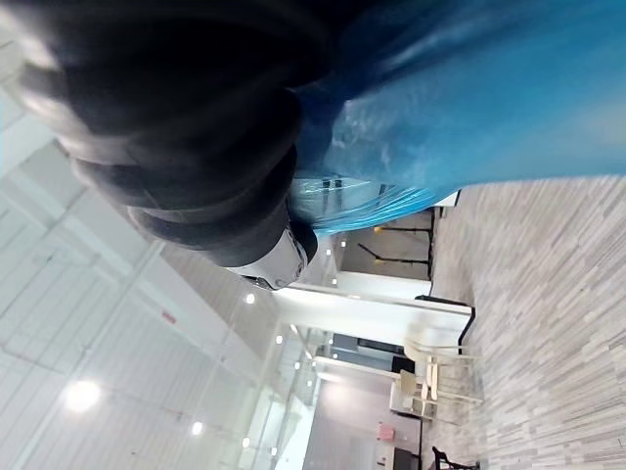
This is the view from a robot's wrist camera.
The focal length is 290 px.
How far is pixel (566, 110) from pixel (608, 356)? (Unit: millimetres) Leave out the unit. 1526
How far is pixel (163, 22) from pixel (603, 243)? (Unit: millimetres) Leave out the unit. 1666
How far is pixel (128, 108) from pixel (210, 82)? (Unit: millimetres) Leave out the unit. 18
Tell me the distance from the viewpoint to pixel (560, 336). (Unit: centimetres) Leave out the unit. 139.3
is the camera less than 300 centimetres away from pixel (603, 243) Yes.
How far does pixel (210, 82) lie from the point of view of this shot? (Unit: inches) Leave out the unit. 2.6
